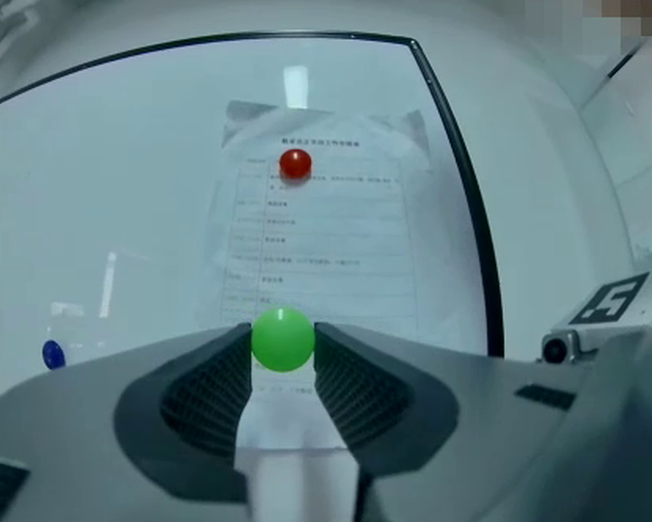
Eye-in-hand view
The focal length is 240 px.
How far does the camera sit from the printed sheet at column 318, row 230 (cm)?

19.6

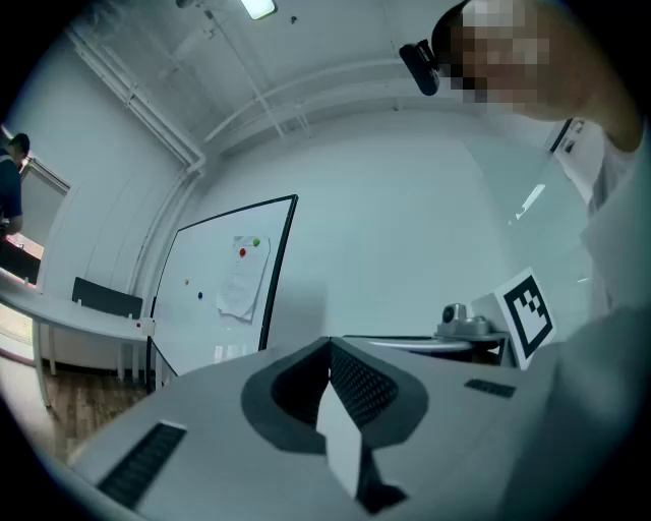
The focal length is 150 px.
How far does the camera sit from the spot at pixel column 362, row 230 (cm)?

86.5

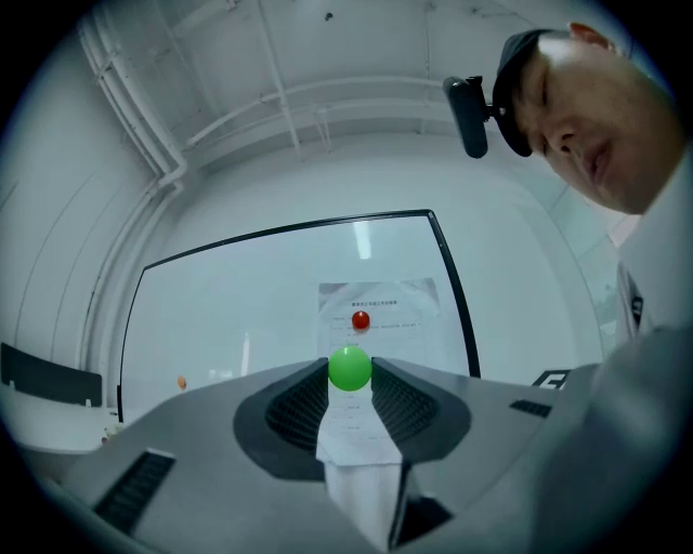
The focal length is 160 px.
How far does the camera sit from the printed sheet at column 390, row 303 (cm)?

27.0

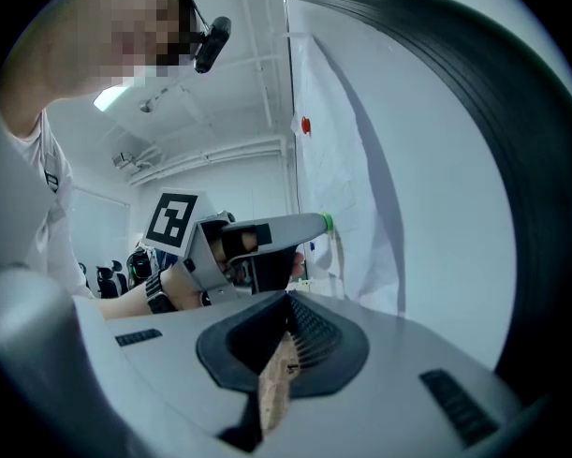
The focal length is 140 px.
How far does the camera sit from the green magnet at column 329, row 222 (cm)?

14.9

